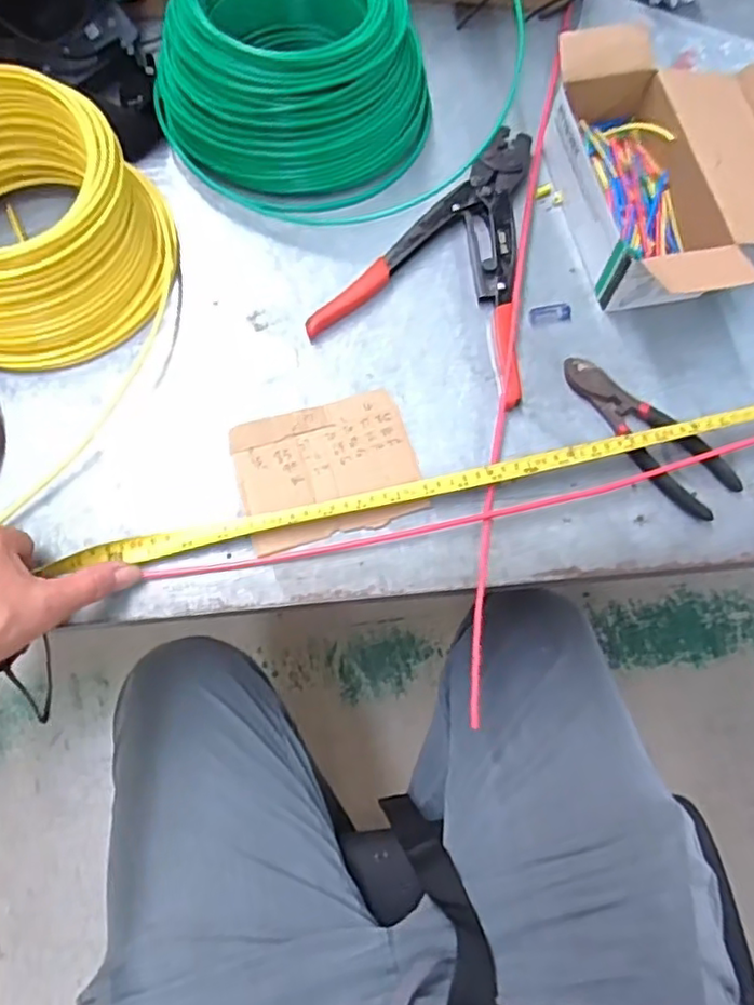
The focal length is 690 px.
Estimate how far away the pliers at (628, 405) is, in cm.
53.7
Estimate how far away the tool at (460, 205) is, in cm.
58.9
